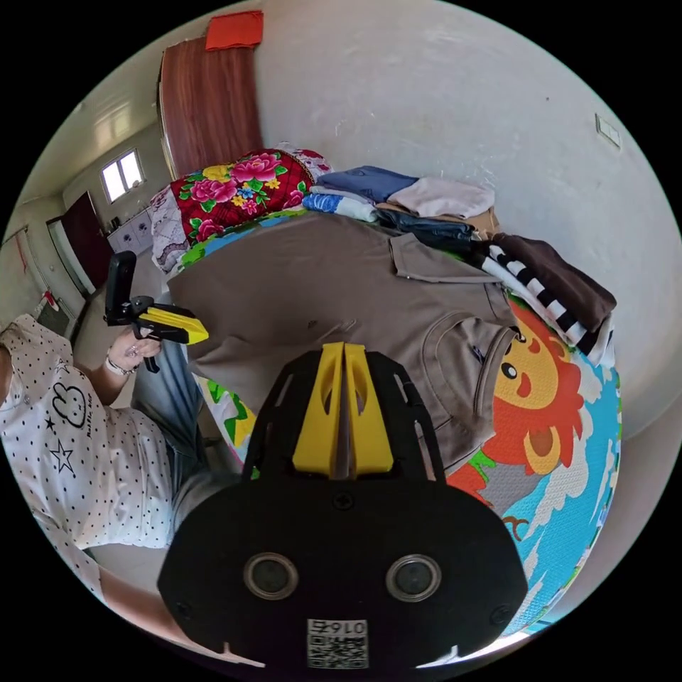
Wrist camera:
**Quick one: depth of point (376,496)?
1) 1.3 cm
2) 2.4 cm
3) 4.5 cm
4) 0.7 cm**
3)

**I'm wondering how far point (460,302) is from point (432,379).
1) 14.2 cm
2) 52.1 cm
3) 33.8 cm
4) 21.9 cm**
4)

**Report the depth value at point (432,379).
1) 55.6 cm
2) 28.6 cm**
2)

